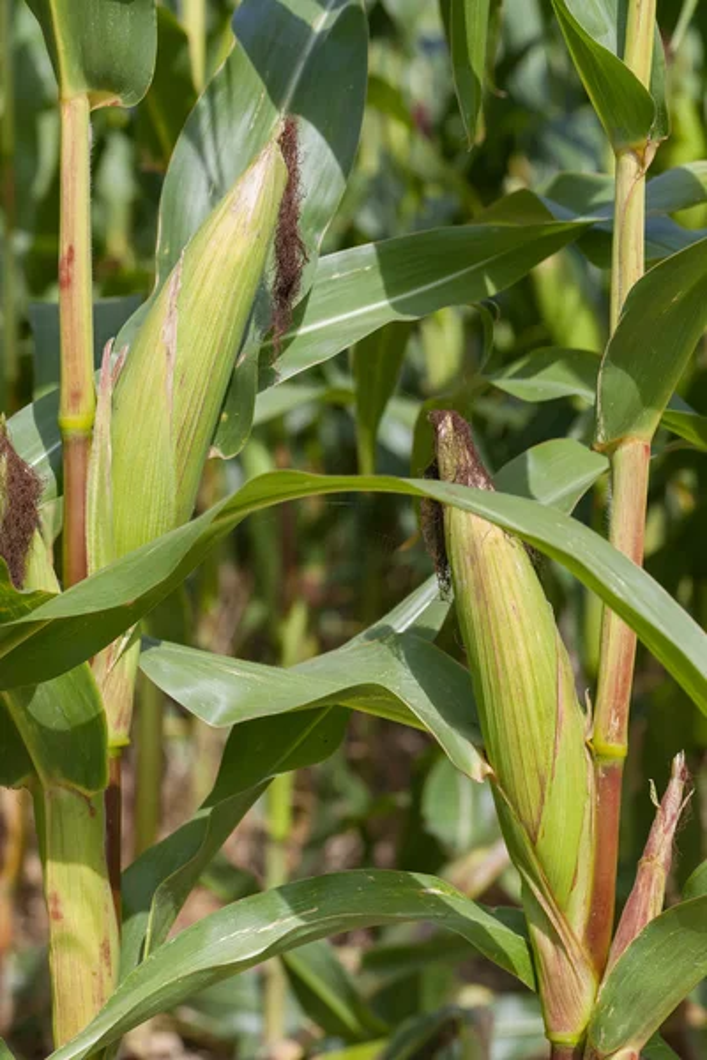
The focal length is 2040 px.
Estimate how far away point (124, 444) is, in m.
0.91
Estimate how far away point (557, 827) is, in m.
0.87
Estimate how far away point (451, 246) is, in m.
1.03
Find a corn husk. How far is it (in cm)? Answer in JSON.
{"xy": [527, 735], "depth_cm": 86.4}
